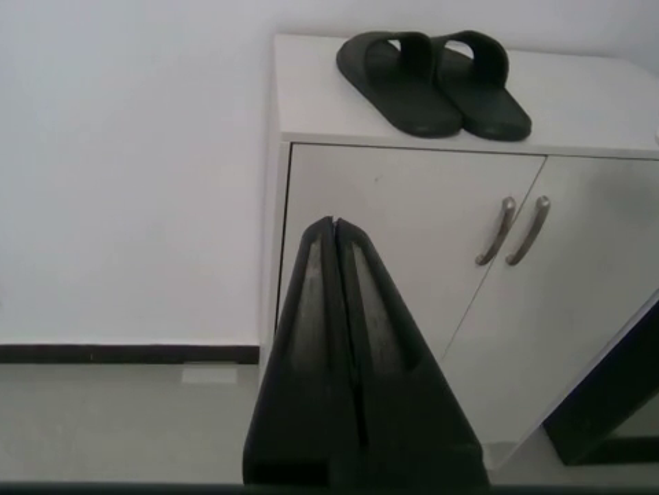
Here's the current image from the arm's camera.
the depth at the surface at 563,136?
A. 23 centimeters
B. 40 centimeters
B

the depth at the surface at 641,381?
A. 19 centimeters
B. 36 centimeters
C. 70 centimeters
C

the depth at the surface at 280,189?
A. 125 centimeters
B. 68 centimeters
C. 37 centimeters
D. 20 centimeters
C

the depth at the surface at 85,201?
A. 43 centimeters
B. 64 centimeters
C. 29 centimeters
B

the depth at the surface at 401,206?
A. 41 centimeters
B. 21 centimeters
A

